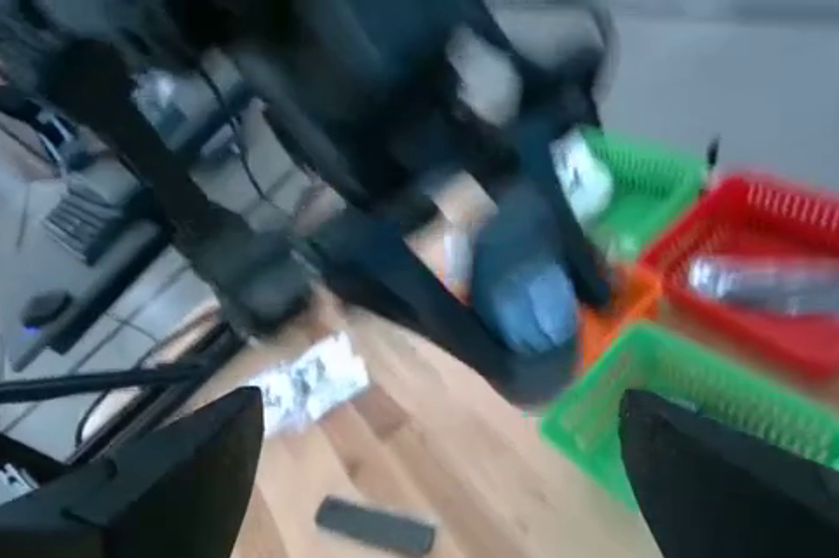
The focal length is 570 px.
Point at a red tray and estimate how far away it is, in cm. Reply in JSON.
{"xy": [806, 277], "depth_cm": 41.0}
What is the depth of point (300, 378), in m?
0.637
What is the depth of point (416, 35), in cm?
17.7
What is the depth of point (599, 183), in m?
0.553
